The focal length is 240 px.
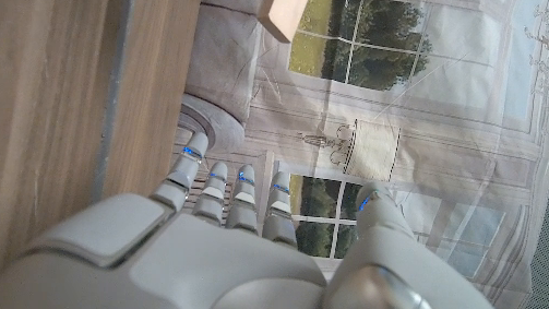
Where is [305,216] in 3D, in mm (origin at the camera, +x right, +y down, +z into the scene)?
(66, 128, 530)

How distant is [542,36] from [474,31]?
0.728 ft

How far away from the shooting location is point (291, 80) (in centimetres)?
50.1

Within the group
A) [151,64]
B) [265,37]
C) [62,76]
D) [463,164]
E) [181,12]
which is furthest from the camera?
[463,164]

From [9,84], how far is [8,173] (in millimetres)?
38

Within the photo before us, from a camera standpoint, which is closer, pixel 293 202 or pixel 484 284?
pixel 293 202

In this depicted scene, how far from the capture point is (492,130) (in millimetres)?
541

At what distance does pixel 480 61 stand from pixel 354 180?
1.056 feet

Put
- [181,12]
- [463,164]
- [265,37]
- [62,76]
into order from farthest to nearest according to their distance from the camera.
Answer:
[463,164] → [265,37] → [181,12] → [62,76]

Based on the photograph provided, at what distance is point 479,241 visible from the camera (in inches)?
22.91

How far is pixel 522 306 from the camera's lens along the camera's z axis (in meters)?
0.617

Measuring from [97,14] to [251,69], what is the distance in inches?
13.55

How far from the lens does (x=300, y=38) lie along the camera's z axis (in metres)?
0.502

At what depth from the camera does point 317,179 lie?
0.534 m

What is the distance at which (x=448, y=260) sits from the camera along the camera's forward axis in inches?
23.47

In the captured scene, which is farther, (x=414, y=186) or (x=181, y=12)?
(x=414, y=186)

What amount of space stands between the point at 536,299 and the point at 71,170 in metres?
1.729

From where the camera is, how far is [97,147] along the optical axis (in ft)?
0.599

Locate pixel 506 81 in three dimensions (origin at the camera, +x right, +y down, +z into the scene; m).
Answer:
(0.481, -0.138, 0.544)

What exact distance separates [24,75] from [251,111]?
0.396 meters

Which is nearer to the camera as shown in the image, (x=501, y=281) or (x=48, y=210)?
(x=48, y=210)

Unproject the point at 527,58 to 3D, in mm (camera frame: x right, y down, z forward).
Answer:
(539, -187, 566)

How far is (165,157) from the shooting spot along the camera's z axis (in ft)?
1.285
